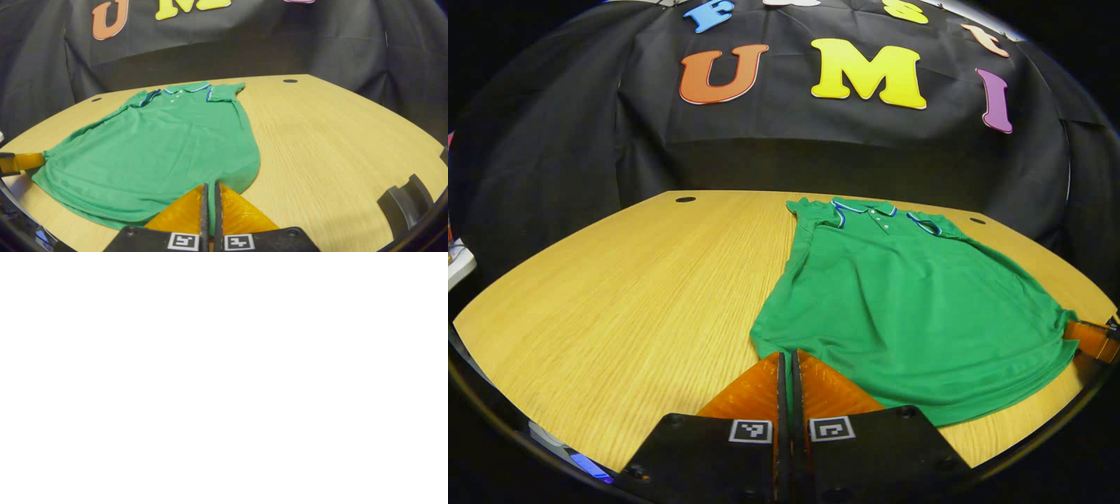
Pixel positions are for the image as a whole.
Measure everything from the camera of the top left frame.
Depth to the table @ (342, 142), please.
0.224m
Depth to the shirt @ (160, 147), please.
0.263m
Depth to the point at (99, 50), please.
0.663m
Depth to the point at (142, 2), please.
0.553m
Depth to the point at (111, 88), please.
0.767m
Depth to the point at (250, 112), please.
0.370m
